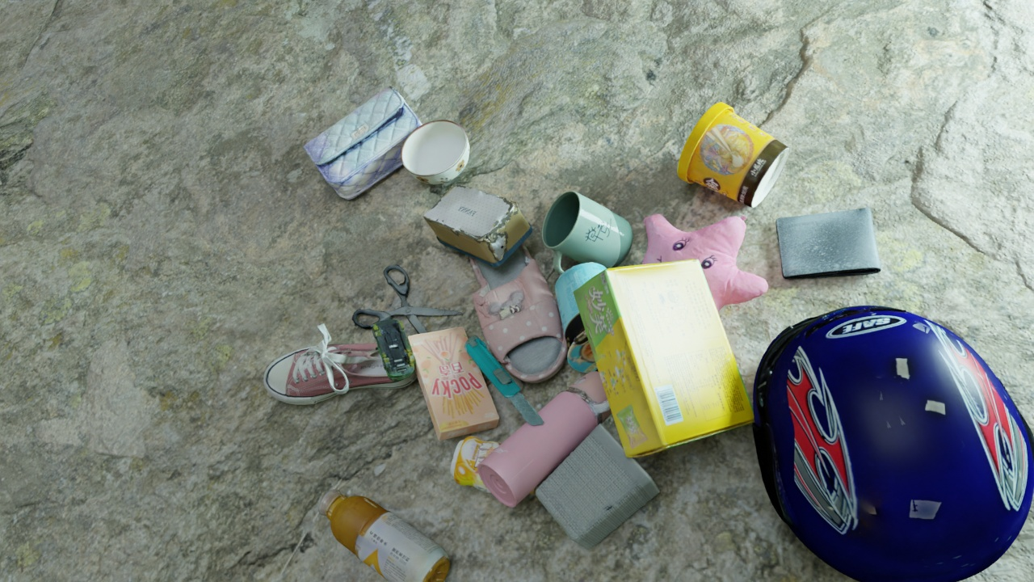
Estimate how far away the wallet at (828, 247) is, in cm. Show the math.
Edges: (779, 251), (875, 239)
Physical size ~ 12.8 cm
Size in pixels = sqrt((875 - 779)**2 + (251 - 239)**2) = 97 px
Focal length ~ 740 px
Depth = focal length * physical size / size in pixels = 740 * 12.8 / 97 = 97.6 cm
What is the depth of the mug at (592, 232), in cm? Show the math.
Edges: (541, 232), (632, 232)
Physical size ~ 12.6 cm
Size in pixels = 632 - 541 = 91 px
Depth = focal length * physical size / size in pixels = 740 * 12.6 / 91 = 102.5 cm
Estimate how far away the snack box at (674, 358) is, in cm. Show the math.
Edges: (633, 265), (690, 442)
Physical size ~ 21.7 cm
Size in pixels = sqrt((690 - 633)**2 + (442 - 265)**2) = 186 px
Depth = focal length * physical size / size in pixels = 740 * 21.7 / 186 = 86.3 cm
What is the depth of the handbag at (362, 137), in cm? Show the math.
Edges: (323, 178), (415, 113)
Physical size ~ 19.2 cm
Size in pixels = sqrt((415 - 323)**2 + (178 - 113)**2) = 113 px
Depth = focal length * physical size / size in pixels = 740 * 19.2 / 113 = 125.7 cm
